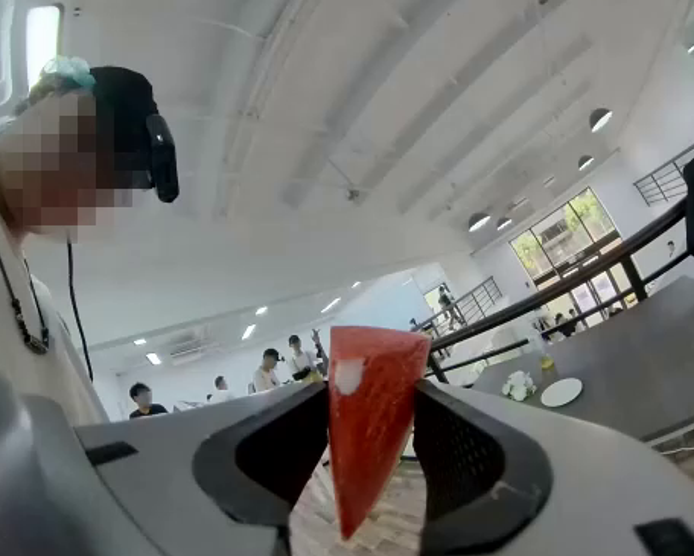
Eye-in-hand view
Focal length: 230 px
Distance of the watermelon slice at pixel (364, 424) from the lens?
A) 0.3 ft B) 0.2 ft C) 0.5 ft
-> A)
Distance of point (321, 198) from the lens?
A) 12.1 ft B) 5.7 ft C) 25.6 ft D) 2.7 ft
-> A)
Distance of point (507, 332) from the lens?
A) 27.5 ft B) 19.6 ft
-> B)
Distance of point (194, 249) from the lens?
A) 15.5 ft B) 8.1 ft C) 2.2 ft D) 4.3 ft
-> B)
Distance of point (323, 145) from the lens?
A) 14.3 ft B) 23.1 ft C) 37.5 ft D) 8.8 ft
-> D)
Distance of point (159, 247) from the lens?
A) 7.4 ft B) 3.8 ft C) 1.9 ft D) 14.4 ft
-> A)
